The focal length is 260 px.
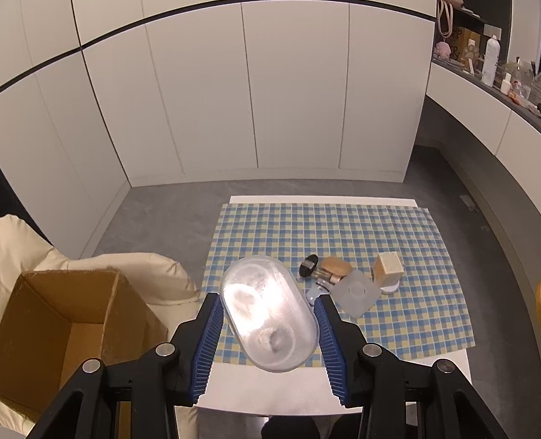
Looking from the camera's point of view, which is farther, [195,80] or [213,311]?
[195,80]

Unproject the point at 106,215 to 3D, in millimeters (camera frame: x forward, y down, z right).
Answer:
(1314, -41, -980)

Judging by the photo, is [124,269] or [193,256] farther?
[193,256]

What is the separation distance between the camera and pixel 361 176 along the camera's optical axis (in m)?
1.459

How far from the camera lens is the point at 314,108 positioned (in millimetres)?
1187

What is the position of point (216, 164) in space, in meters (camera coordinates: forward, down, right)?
(1.455, -0.321, -0.310)

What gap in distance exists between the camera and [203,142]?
135.4 centimetres

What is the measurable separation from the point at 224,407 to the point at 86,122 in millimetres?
1456

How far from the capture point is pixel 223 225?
640 mm

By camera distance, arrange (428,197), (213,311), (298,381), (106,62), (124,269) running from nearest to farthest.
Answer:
1. (213,311)
2. (298,381)
3. (124,269)
4. (106,62)
5. (428,197)

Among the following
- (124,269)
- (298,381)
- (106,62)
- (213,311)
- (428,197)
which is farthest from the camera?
(428,197)

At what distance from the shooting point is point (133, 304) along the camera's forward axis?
0.360 metres

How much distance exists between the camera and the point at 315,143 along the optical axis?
4.367 ft

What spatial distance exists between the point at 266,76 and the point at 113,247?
1.180 meters

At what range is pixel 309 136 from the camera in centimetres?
130.5

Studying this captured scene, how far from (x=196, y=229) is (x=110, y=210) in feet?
2.042

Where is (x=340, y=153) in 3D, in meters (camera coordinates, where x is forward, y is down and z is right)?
(1.363, -0.369, 0.388)

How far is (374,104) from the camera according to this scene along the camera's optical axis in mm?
1136

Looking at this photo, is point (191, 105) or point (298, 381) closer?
point (298, 381)

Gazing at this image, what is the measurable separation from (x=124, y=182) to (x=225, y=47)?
1072 mm

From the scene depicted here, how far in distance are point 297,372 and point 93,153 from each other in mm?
1455

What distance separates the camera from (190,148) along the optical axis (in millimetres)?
1379

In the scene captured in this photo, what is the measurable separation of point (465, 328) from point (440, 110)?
187.9cm
